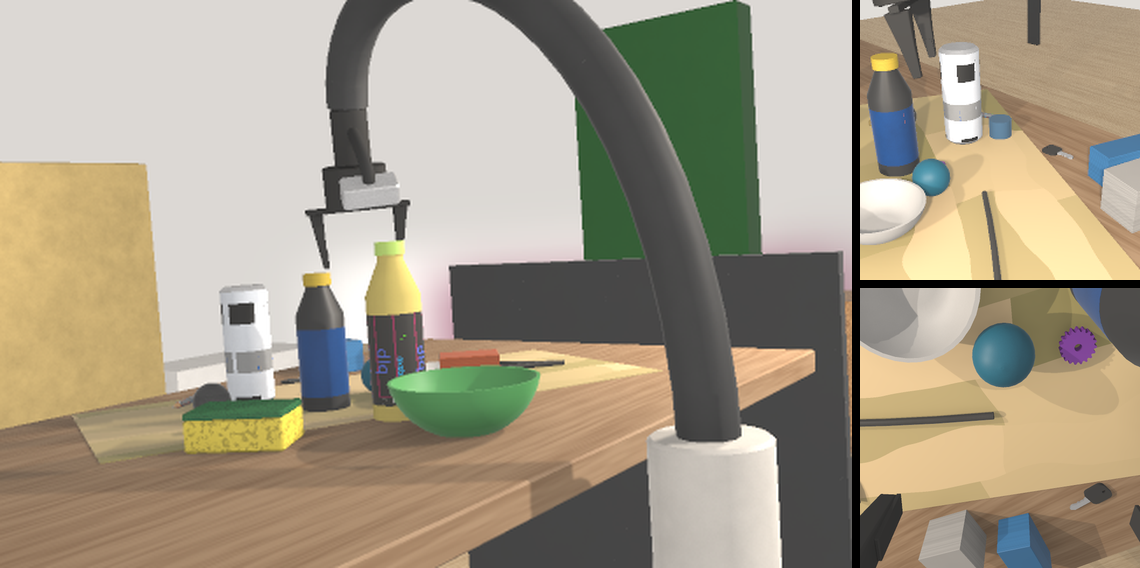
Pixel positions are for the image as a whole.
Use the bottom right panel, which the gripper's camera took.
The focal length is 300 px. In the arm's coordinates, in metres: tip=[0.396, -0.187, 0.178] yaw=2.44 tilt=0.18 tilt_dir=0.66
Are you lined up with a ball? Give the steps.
Ball: pixel (1003, 355)
Going straight down, the gripper lands at: (1015, 374)
Offset right in the picture ≈ -0.008 m
Offset up in the picture ≈ 0.013 m
Picture right, in the arm's axes = (cos(yaw), sin(yaw)) = (cos(2.44), sin(2.44)) = (-0.764, 0.645)
Picture up, in the arm's axes = (-sin(yaw), cos(yaw)) = (-0.645, -0.764)
Move = offset right × picture right + offset up × picture up = -0.008 × (-0.764, 0.645) + 0.013 × (-0.645, -0.764) = (-0.002, -0.015) m
New position = tip + move = (0.396, -0.187) + (-0.002, -0.015) = (0.394, -0.202) m
Distance to move = √((-0.002)² + (-0.015)²) = 0.015 m
Lined up (within 0.02 m)? 0.015 < 0.02, so yes
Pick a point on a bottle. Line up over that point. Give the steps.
Bottle: pixel (1137, 323)
Going straight down, the gripper lands at: (1015, 374)
Offset right in the picture ≈ 0.036 m
Offset up in the picture ≈ 0.054 m
Picture right, in the arm's axes = (cos(yaw), sin(yaw)) = (cos(2.44), sin(2.44)) = (-0.764, 0.645)
Picture up, in the arm's axes = (-sin(yaw), cos(yaw)) = (-0.645, -0.764)
Move = offset right × picture right + offset up × picture up = 0.036 × (-0.764, 0.645) + 0.054 × (-0.645, -0.764) = (-0.062, -0.018) m
New position = tip + move = (0.396, -0.187) + (-0.062, -0.018) = (0.334, -0.205) m
Distance to move = √((-0.062)² + (-0.018)²) = 0.065 m
Lined up already (within 0.02 m)? 0.065 ≥ 0.02, so no
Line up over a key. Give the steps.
Key: pixel (1093, 496)
Going straight down, the gripper lands at: (1015, 374)
Offset right in the picture ≈ 0.092 m
Offset up in the picture ≈ -0.144 m
Picture right, in the arm's axes = (cos(yaw), sin(yaw)) = (cos(2.44), sin(2.44)) = (-0.764, 0.645)
Picture up, in the arm's axes = (-sin(yaw), cos(yaw)) = (-0.645, -0.764)
Move = offset right × picture right + offset up × picture up = 0.092 × (-0.764, 0.645) + (-0.144) × (-0.645, -0.764) = (0.023, 0.169) m
New position = tip + move = (0.396, -0.187) + (0.023, 0.169) = (0.419, -0.018) m
Distance to move = √(0.023² + 0.169²) = 0.171 m
Lined up already (within 0.02 m)? 0.171 ≥ 0.02, so no
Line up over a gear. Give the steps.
Gear: pixel (1074, 340)
Going straight down, the gripper lands at: (1015, 374)
Offset right in the picture ≈ 0.040 m
Offset up in the picture ≈ 0.014 m
Picture right, in the arm's axes = (cos(yaw), sin(yaw)) = (cos(2.44), sin(2.44)) = (-0.764, 0.645)
Picture up, in the arm's axes = (-sin(yaw), cos(yaw)) = (-0.645, -0.764)
Move = offset right × picture right + offset up × picture up = 0.040 × (-0.764, 0.645) + 0.014 × (-0.645, -0.764) = (-0.040, 0.015) m
New position = tip + move = (0.396, -0.187) + (-0.040, 0.015) = (0.356, -0.172) m
Distance to move = √((-0.040)² + 0.015²) = 0.043 m
Lined up already (within 0.02 m)? 0.043 ≥ 0.02, so no
